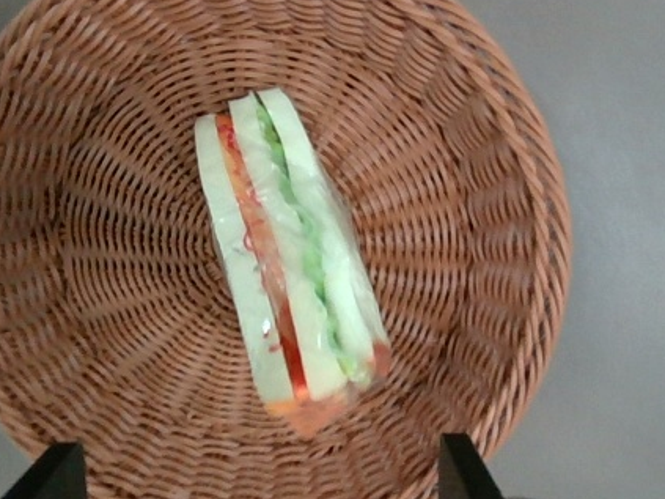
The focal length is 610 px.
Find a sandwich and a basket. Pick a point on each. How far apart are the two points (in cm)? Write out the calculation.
Sandwich: at (293, 263), depth: about 22.7 cm
Basket: at (51, 249), depth: about 32.1 cm
Gap across the image: about 13.7 cm
Depth gap = 32.1 - 22.7 = 9.4 cm
Distance = sqrt(gap across the image^2 + depth gap^2) = sqrt(13.7^2 + 9.4^2) = 16.6 cm
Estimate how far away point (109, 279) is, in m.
0.323
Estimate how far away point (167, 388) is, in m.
0.334
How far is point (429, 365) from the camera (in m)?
0.324
